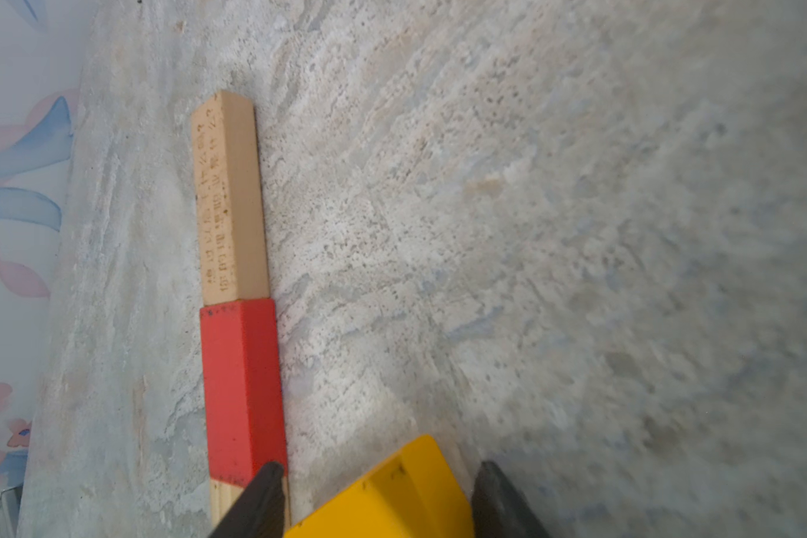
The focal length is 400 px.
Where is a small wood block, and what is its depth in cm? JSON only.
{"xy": [225, 147], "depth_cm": 14.6}
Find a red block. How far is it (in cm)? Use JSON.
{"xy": [237, 326], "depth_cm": 13.8}
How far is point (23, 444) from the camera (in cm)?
44.1
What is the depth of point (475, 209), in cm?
10.1
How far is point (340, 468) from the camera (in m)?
0.127
